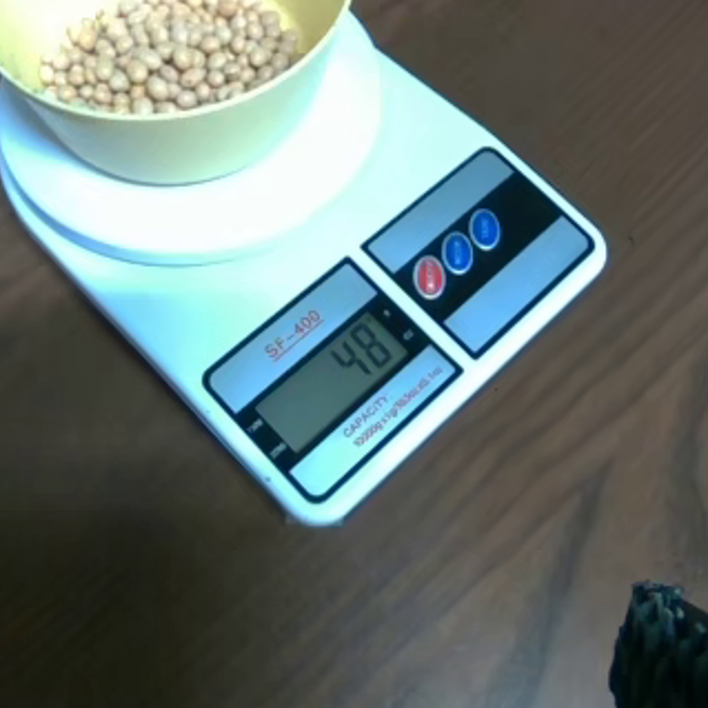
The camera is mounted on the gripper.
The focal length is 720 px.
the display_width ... 2 centimeters
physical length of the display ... 5 centimeters
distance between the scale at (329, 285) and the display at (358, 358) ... 3 centimeters
